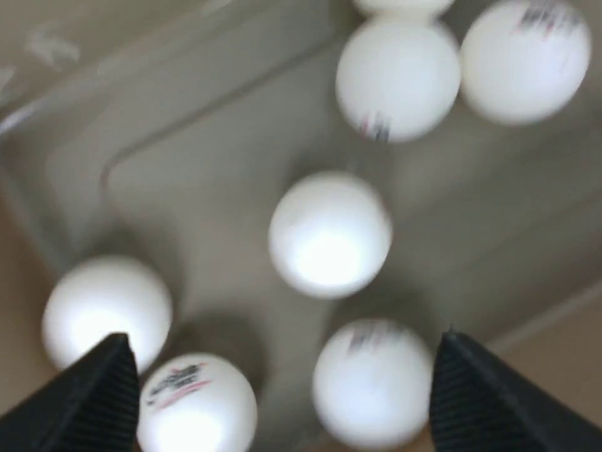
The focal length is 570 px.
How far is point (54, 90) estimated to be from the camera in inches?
8.04

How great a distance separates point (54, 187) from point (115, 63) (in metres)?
0.051

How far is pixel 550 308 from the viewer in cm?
21.3

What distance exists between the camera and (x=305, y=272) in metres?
0.174

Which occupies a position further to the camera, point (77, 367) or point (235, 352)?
point (235, 352)

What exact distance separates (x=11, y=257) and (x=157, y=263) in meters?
0.049

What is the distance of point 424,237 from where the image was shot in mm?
211

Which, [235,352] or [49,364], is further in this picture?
[235,352]

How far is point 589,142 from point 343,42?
0.319 ft

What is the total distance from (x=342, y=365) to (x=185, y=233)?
2.93 inches

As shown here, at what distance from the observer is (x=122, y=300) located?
0.570 feet

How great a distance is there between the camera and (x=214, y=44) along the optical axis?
208mm

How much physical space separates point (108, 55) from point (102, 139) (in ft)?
0.100

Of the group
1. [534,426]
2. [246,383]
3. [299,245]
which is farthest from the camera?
[246,383]

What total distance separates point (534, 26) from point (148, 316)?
148mm

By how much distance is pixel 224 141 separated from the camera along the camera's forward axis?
0.207m

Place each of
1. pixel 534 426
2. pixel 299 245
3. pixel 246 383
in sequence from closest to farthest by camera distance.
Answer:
1. pixel 534 426
2. pixel 299 245
3. pixel 246 383

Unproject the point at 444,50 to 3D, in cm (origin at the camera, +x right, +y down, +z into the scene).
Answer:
(4.5, -5.5, 18.2)

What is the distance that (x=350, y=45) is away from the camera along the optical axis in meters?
0.183

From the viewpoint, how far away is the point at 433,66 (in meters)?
0.181

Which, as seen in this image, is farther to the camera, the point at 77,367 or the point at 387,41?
the point at 387,41

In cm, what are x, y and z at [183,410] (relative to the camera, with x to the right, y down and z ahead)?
(-3.7, 5.8, 17.8)

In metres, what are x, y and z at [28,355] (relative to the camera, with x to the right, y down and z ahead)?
(-0.085, 0.040, 0.173)
